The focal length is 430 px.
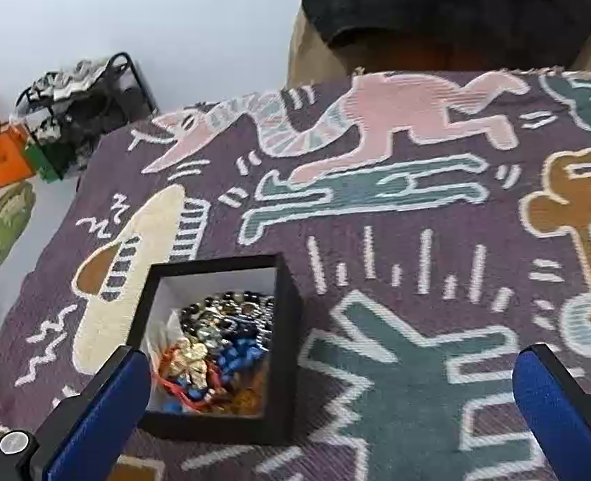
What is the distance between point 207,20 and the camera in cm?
162.6

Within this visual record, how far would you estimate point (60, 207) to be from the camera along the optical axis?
1917 millimetres

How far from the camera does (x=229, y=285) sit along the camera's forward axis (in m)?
0.318

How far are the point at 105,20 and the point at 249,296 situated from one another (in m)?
1.849

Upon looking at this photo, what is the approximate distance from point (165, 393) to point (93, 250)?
8.93 inches

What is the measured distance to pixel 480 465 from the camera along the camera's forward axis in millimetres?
216

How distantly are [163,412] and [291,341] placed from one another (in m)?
0.100

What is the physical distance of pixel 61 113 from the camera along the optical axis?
179.2 cm

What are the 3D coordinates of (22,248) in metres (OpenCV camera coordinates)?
(-1.320, 0.049, 1.794)

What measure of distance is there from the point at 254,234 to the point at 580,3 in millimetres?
564

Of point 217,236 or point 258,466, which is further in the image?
point 217,236

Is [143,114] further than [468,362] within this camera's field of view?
Yes

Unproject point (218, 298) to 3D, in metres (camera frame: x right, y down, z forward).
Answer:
(-0.058, 0.044, 0.322)

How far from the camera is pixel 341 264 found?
344 mm

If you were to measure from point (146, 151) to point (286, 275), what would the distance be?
335mm

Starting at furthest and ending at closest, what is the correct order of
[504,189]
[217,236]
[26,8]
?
[26,8] → [217,236] → [504,189]

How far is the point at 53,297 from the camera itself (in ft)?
1.308

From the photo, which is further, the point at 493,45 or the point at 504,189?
the point at 493,45

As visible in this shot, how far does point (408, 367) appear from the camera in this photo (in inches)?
10.75

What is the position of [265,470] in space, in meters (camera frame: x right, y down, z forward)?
(-0.022, 0.146, 0.249)

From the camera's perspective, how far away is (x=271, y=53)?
1732 mm

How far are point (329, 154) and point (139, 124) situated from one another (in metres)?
0.280

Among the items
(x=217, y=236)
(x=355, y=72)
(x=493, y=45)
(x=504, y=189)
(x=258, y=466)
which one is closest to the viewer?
(x=258, y=466)
